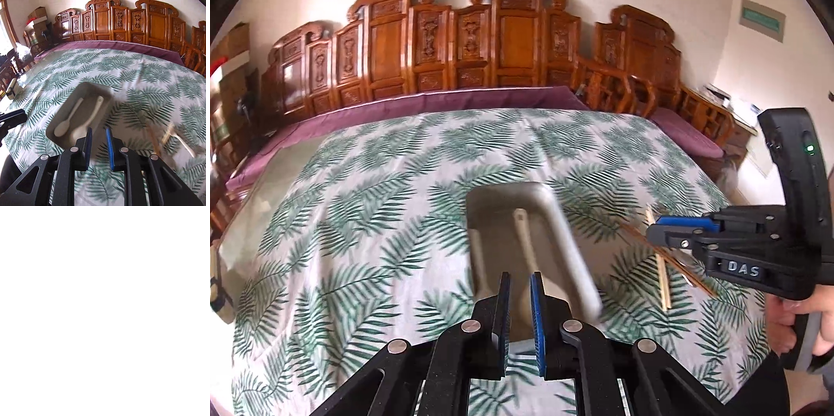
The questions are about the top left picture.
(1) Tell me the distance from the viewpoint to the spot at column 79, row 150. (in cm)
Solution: 7.6 centimetres from the camera.
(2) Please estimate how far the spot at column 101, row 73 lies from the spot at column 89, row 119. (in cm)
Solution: 23.1 centimetres
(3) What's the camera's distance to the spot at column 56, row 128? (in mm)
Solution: 248 millimetres or so.
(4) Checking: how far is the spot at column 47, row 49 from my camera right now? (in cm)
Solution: Close to 127.5 centimetres.
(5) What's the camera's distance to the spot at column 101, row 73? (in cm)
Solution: 42.1 centimetres.
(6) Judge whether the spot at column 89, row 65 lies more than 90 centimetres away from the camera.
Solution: no
